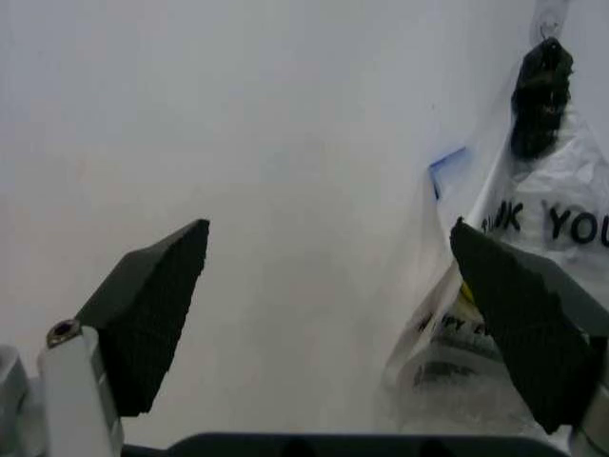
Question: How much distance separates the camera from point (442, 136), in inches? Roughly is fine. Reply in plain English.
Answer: The range from the camera to point (442, 136) is 17 inches.

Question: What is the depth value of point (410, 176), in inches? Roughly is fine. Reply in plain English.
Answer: The camera is separated from point (410, 176) by 17 inches.

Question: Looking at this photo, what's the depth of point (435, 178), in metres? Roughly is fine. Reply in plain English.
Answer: Point (435, 178) sits 0.43 metres from the camera.

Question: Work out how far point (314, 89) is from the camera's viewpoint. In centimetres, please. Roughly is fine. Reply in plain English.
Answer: Looking through the camera, point (314, 89) is about 42 centimetres away.

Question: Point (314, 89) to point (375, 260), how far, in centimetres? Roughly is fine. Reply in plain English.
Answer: The distance from point (314, 89) to point (375, 260) is 21 centimetres.

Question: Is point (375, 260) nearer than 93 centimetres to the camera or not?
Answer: Yes.

